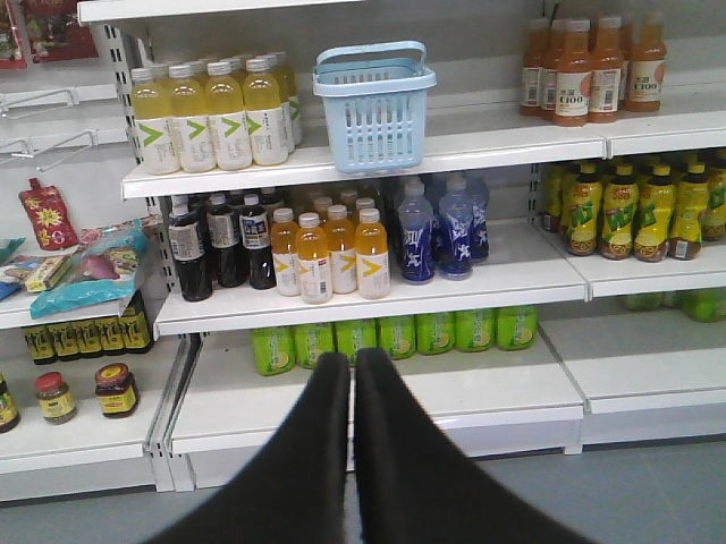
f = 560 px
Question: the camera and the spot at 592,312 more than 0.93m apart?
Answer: Yes

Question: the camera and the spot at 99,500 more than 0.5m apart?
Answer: Yes

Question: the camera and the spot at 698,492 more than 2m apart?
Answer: No

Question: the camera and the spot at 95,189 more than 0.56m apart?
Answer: Yes

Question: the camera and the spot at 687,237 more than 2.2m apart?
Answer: No

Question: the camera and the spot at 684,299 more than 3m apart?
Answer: No

